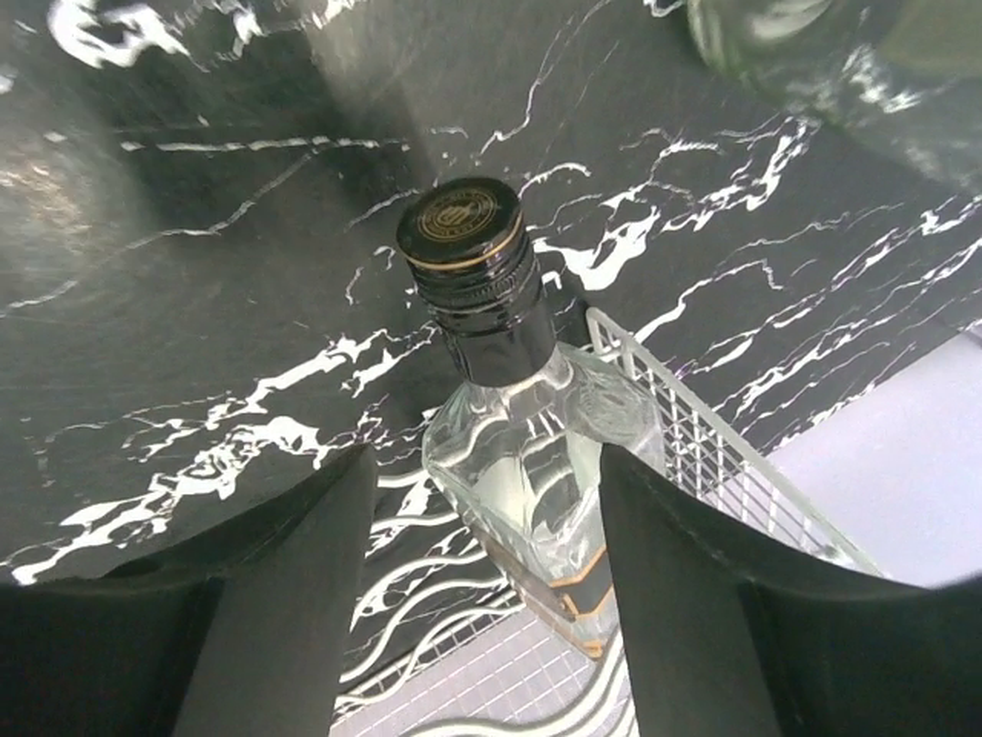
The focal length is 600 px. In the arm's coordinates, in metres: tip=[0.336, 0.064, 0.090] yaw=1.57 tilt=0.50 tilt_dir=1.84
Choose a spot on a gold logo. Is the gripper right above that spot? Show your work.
Gold logo: pixel (458, 214)
Spot straight below the gripper: (380, 298)
Offset right in the image ≈ 0.005 m
Offset up in the image ≈ 0.053 m
Image right, in the arm's axes = (cos(yaw), sin(yaw)) = (cos(1.57), sin(1.57)) = (0.001, 1.000)
Image up, in the arm's axes = (-sin(yaw), cos(yaw)) = (-1.000, 0.001)
Move = offset right × image right + offset up × image up = 0.005 × (0.001, 1.000) + 0.053 × (-1.000, 0.001) = (-0.053, 0.005) m
Goal = tip + move = (0.336, 0.064) + (-0.053, 0.005) = (0.283, 0.069) m
Distance to move = √((-0.053)² + 0.005²) = 0.053 m
Lined up (within 0.02 m)? 0.053 ≥ 0.02, so no
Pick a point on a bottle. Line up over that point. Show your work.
Bottle: pixel (479, 456)
Spot straight below the gripper: (380, 298)
Offset right in the image ≈ 0.007 m
Offset up in the image ≈ -0.024 m
Image right, in the arm's axes = (cos(yaw), sin(yaw)) = (cos(1.57), sin(1.57)) = (0.001, 1.000)
Image up, in the arm's axes = (-sin(yaw), cos(yaw)) = (-1.000, 0.001)
Move = offset right × image right + offset up × image up = 0.007 × (0.001, 1.000) + (-0.024) × (-1.000, 0.001) = (0.024, 0.007) m
Goal = tip + move = (0.336, 0.064) + (0.024, 0.007) = (0.360, 0.071) m
Distance to move = √(0.024² + 0.007²) = 0.025 m
Lined up to begin with (within 0.02 m)? 0.025 ≥ 0.02, so no
